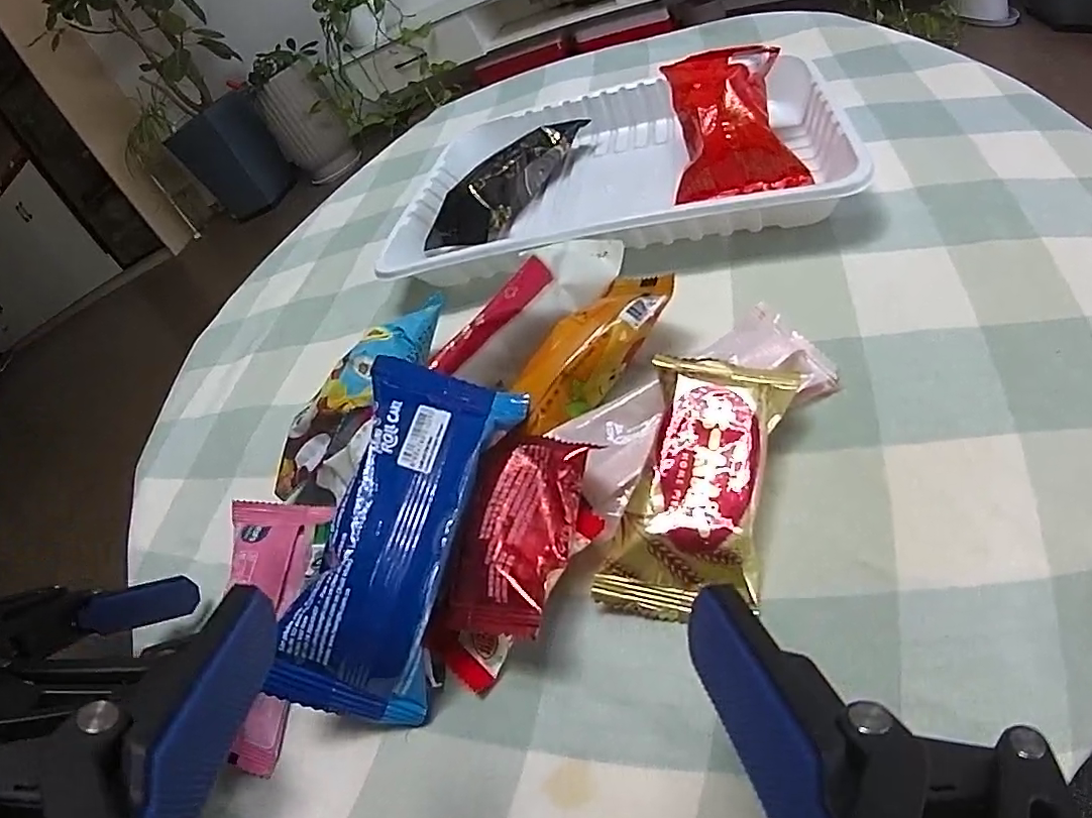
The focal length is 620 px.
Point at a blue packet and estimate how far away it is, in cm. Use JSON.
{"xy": [386, 534], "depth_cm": 18.1}
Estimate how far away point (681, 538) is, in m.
0.17
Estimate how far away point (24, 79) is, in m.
2.02
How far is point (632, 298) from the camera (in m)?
0.23
